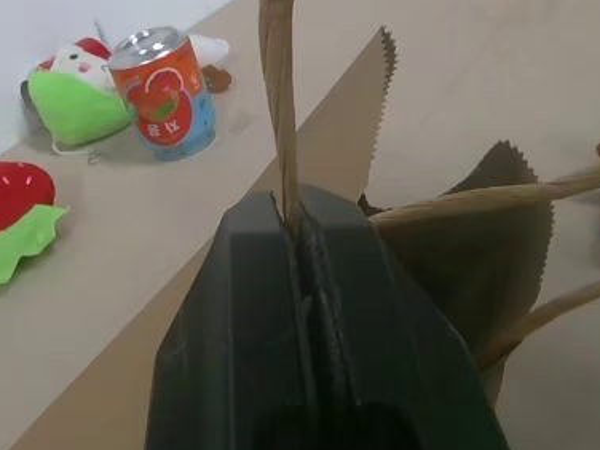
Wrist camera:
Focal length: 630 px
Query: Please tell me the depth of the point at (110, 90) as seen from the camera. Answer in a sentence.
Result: The depth of the point at (110, 90) is 0.502 m.
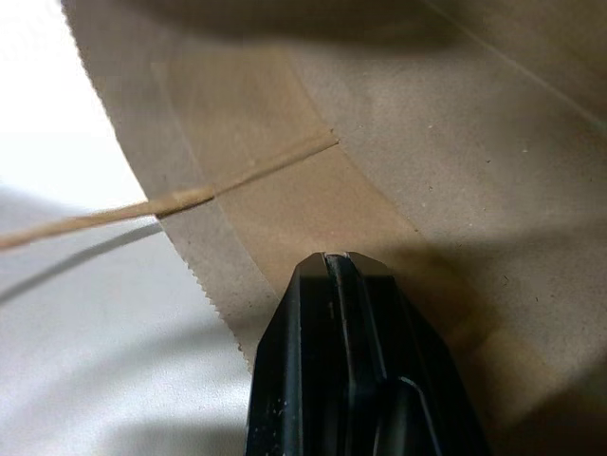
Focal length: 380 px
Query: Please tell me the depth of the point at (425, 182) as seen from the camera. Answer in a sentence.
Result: The depth of the point at (425, 182) is 0.111 m.
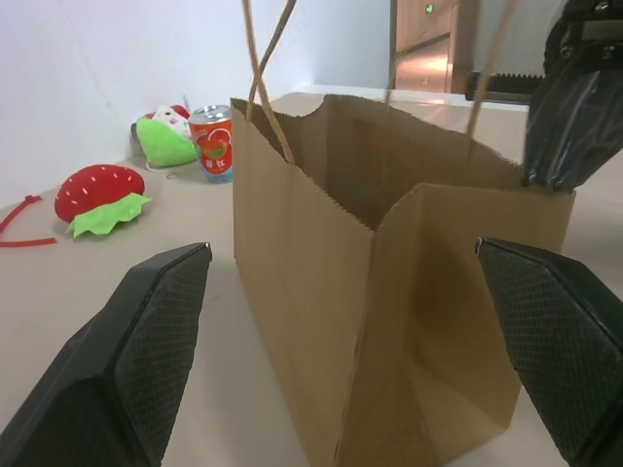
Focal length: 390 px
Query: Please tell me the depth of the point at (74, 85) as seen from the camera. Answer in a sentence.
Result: The depth of the point at (74, 85) is 0.514 m.
